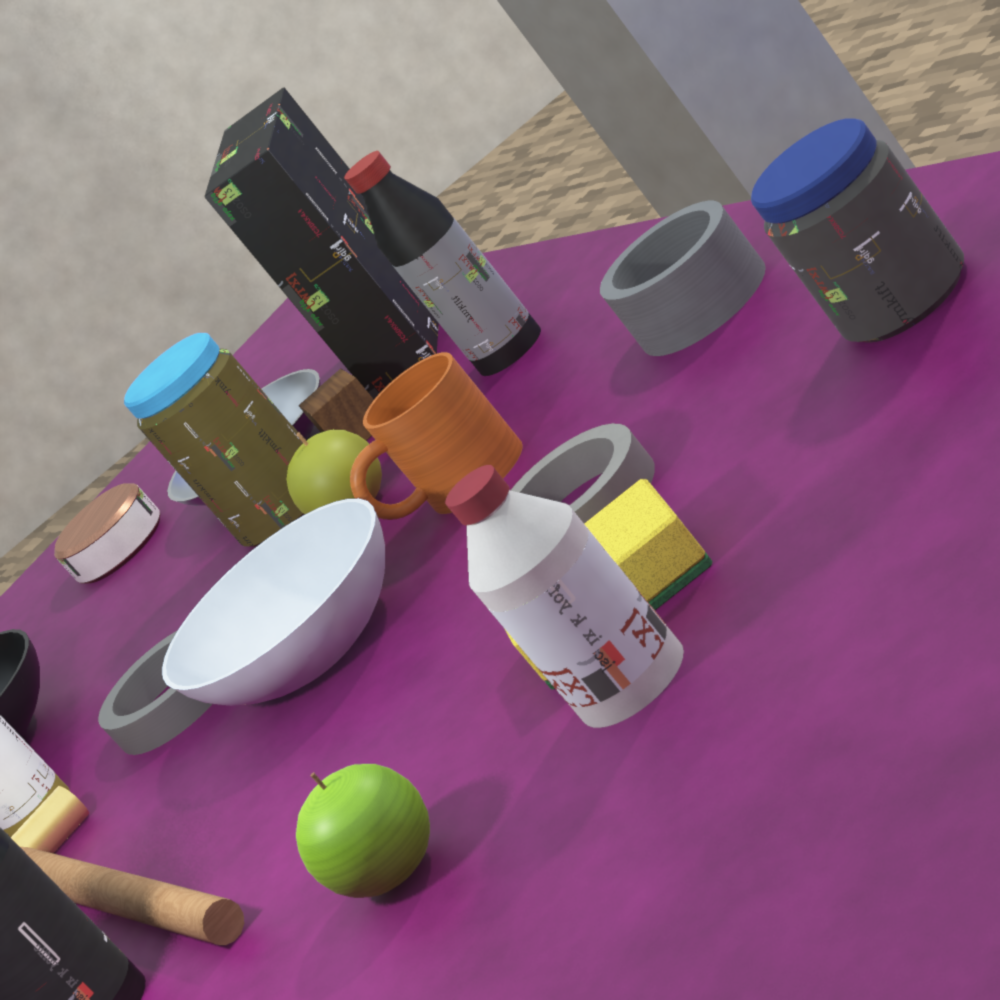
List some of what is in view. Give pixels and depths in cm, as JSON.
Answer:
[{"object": "mug", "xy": [433, 435], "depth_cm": 168.8}, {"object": "bowl", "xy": [278, 606], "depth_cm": 173.4}]

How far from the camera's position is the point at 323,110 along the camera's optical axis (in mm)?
4667

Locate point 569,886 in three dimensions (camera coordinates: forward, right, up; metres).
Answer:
(1.255, 0.033, -0.181)

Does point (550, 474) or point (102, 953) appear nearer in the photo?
point (102, 953)

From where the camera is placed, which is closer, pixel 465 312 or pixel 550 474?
pixel 550 474

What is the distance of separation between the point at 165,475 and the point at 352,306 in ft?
1.01

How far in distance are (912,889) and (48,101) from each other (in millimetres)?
3692

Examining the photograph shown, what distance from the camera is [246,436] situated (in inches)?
73.17

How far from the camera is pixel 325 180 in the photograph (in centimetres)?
199.1

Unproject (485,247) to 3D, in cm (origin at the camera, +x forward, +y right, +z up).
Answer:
(433.7, -2.4, 40.9)

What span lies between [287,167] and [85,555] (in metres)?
0.36

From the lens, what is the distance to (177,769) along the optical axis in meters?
1.68

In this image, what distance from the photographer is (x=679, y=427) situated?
5.222ft

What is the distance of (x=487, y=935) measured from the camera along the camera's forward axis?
126.9 cm

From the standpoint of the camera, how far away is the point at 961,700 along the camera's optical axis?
1.16 m

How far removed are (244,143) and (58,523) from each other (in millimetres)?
2782

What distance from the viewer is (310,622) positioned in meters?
1.59

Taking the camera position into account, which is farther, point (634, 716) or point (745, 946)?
point (634, 716)
